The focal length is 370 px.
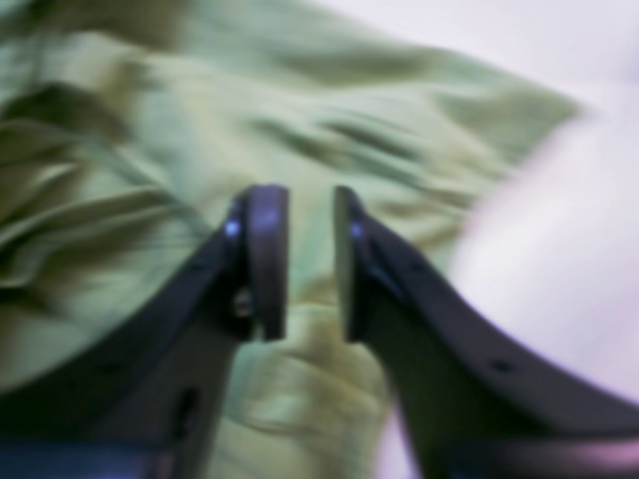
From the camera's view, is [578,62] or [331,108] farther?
[578,62]

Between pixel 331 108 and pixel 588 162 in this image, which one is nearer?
pixel 331 108

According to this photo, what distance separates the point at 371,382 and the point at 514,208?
0.124 meters

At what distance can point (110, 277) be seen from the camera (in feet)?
0.490

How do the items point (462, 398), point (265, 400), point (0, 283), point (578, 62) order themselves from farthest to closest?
point (578, 62) → point (265, 400) → point (0, 283) → point (462, 398)

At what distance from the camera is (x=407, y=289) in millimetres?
74

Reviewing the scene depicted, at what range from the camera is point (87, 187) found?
0.146m

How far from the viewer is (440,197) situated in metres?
0.180

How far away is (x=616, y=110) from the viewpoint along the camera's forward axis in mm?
221

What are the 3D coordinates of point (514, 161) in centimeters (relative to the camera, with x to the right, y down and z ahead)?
(10.8, -4.3, 20.5)

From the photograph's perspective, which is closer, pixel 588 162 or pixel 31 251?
pixel 31 251

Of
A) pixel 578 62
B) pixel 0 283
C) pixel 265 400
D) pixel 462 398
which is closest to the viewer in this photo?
pixel 462 398

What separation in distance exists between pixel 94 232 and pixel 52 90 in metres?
0.060

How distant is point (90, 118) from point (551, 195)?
0.781 ft

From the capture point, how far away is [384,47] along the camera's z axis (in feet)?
0.613

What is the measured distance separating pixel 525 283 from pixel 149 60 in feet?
0.735

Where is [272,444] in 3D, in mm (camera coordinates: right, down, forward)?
(-23, 98, 173)

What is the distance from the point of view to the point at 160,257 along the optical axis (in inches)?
6.03

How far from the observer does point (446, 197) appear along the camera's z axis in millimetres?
183

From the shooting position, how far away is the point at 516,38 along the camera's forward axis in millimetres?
204

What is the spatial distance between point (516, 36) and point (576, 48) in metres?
0.040

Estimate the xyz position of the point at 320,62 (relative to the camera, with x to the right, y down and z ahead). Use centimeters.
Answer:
(0.0, -8.3, 17.2)

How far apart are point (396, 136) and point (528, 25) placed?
11.3cm
